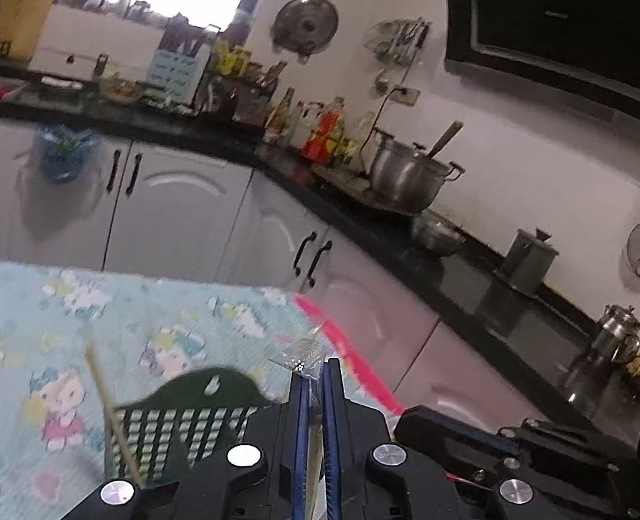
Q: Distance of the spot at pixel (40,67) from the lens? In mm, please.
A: 1141 millimetres
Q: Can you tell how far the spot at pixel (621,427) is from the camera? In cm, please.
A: 45.4 centimetres
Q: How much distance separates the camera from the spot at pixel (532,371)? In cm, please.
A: 52.6 centimetres
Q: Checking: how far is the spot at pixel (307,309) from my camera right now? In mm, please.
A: 800 millimetres
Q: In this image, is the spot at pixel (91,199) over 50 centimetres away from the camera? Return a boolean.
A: true
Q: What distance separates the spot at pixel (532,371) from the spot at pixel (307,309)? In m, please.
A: 0.442 metres
